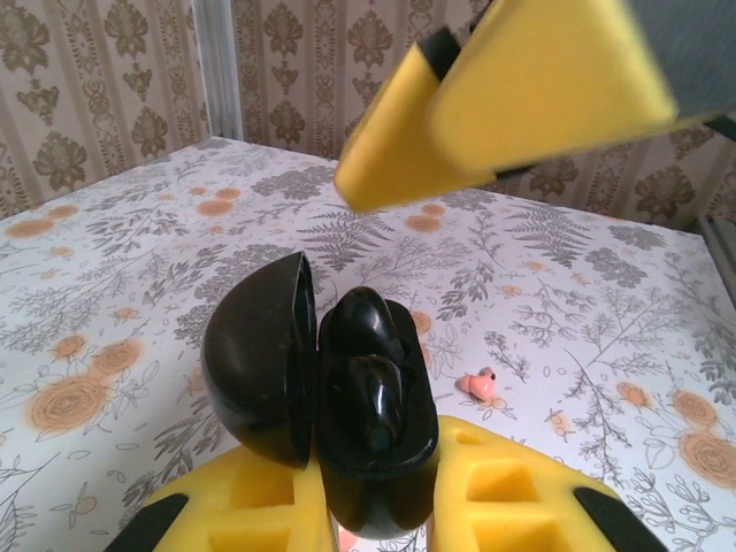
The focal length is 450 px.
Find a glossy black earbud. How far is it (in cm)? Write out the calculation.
Position in the image: (363, 391)
Edge pixels: (360, 357), (372, 450)
Span in pixels = sqrt((372 - 360)**2 + (450 - 357)**2) = 94 px
Real span ~ 1.4 cm
Depth = focal length * real span / span in pixels = 450 * 1.4 / 94 = 6.7 cm
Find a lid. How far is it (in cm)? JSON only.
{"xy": [259, 347], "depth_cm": 6.5}
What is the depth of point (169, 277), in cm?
39.6
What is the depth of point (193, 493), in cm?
6.4
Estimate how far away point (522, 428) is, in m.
0.282
